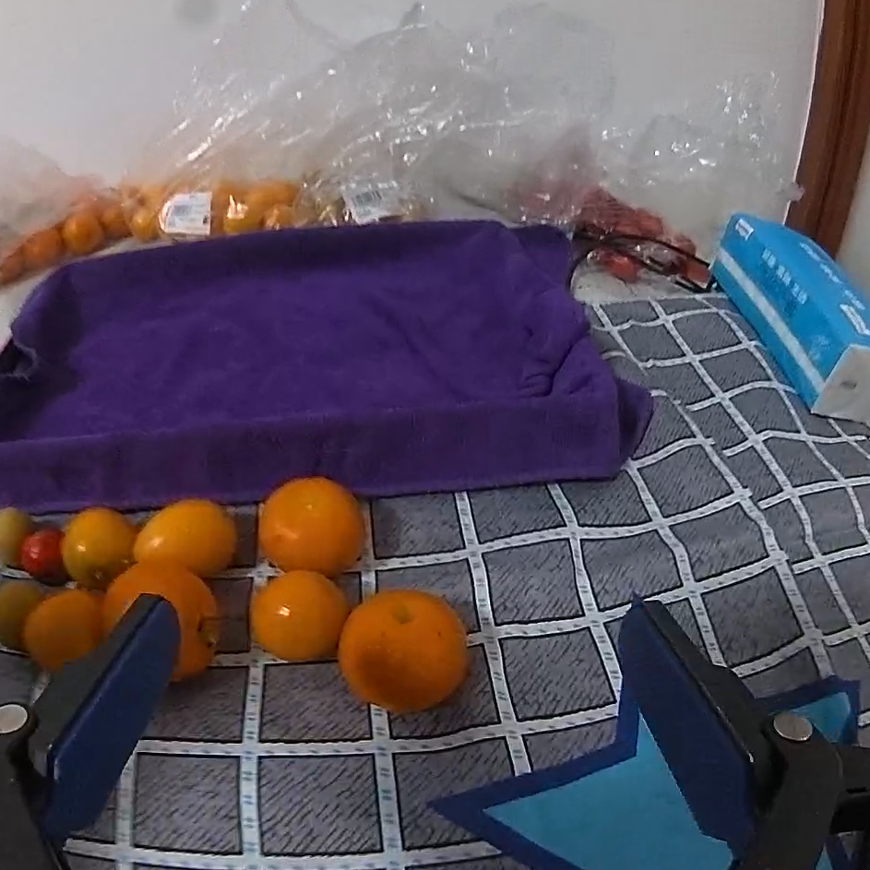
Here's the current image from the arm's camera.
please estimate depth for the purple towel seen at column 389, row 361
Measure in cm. 30.6 cm.
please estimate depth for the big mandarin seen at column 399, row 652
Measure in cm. 16.4 cm.
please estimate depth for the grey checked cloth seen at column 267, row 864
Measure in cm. 13.2 cm.
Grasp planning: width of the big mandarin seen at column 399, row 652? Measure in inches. 1.6 in.
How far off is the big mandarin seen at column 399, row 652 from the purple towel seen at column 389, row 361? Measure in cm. 17.9 cm.
